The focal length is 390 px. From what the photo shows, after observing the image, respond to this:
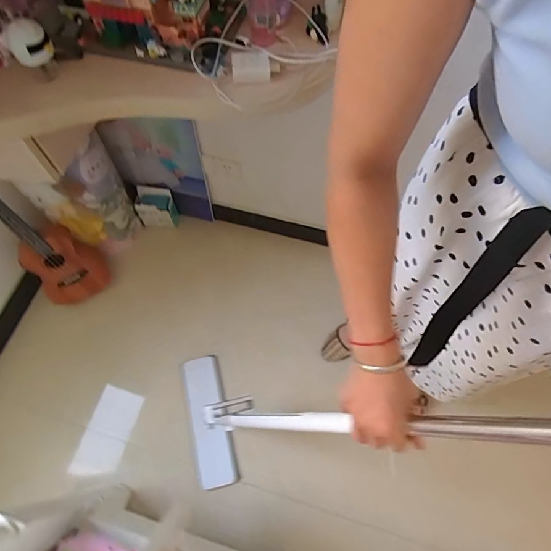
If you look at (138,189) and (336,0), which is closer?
(336,0)

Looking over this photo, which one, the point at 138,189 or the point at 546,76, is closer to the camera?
the point at 546,76

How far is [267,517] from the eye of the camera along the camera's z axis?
1.02m

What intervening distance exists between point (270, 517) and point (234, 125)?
103.8cm

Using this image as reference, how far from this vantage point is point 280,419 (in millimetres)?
709

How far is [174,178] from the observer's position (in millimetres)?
1238

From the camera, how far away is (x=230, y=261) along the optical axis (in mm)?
1536

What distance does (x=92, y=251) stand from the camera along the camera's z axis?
47.36 inches

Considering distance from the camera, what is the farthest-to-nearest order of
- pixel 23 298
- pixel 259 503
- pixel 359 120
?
pixel 23 298 → pixel 259 503 → pixel 359 120

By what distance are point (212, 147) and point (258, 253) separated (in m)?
0.55

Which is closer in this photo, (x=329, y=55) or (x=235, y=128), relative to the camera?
(x=329, y=55)

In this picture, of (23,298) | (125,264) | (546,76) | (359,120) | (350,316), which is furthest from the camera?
(125,264)

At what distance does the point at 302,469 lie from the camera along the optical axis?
1.15 metres

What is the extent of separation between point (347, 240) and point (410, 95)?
151mm

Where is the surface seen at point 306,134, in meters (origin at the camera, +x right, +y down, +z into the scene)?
(0.087, -0.406, 1.107)

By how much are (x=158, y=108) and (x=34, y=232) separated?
654mm

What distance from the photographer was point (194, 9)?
0.58m

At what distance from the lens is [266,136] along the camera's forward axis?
1.08 metres

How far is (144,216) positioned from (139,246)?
0.11 metres

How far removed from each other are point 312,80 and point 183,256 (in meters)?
0.98

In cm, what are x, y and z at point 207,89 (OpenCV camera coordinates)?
(-10.9, -29.5, 60.0)

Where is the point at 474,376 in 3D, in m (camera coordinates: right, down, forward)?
(0.368, 0.187, 0.744)

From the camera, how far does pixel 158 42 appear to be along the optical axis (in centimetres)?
60.4
